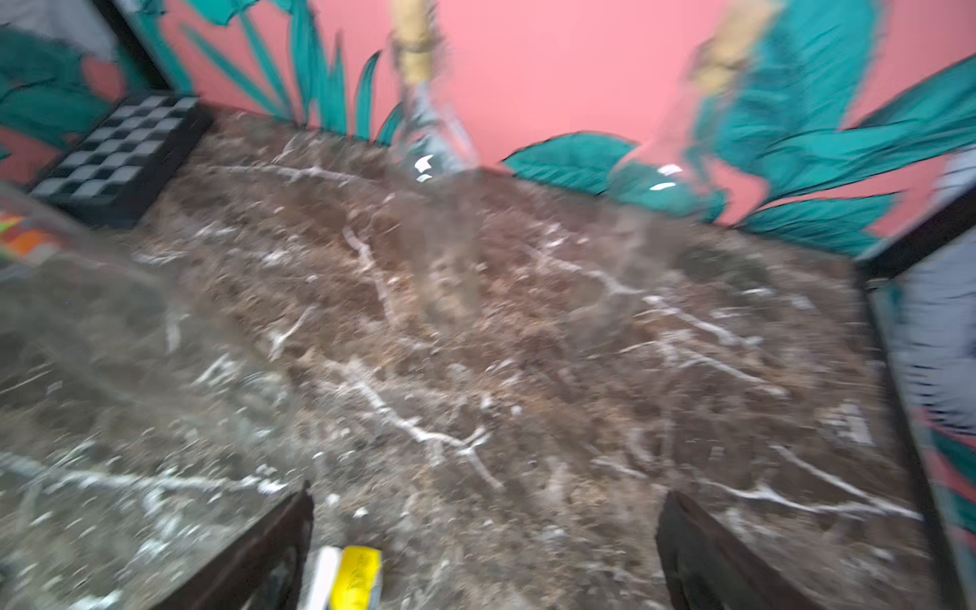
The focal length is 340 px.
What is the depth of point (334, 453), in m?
0.322
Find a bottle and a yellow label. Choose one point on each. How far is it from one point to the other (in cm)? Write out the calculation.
Bottle: at (435, 163), depth ≈ 21.8 cm
Yellow label: at (357, 585), depth ≈ 25.3 cm
Gap across the image ≈ 28.3 cm
Depth gap = 25.3 - 21.8 = 3.5 cm
Straight-line distance = √(gap across the image² + depth gap²) = √(28.3² + 3.5²) = 28.5 cm
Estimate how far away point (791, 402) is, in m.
0.351
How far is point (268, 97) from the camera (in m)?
0.595
